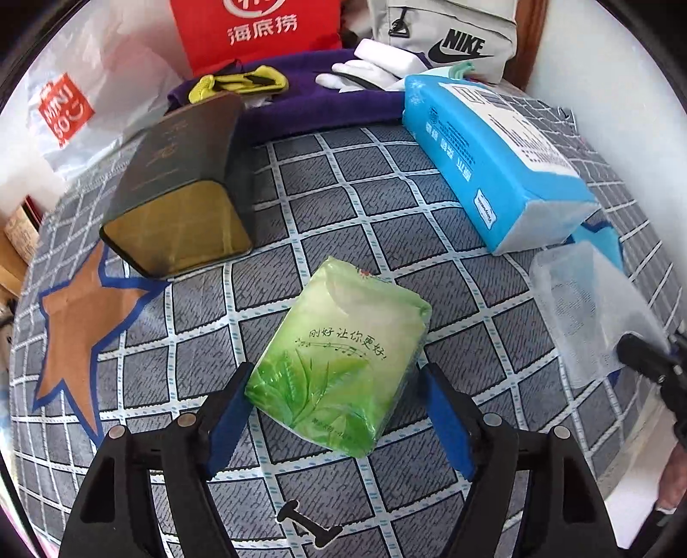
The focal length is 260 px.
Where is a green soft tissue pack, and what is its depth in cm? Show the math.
Location: (339, 344)
Edges: (278, 326), (400, 386)
Span in the image = √((400 − 278)² + (386 − 326)²) = 136 px
True span ≈ 5.4 cm
Depth = focal length × true span ÷ span in the image = 260 × 5.4 ÷ 136 = 10.3 cm
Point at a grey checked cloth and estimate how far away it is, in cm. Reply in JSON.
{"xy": [344, 206], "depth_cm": 16.1}
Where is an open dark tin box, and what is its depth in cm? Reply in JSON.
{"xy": [180, 185], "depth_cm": 9.2}
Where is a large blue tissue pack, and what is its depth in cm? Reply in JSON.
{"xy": [494, 172], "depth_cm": 11.3}
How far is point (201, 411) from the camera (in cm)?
7.5
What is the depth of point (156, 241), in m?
0.12
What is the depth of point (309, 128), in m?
0.19
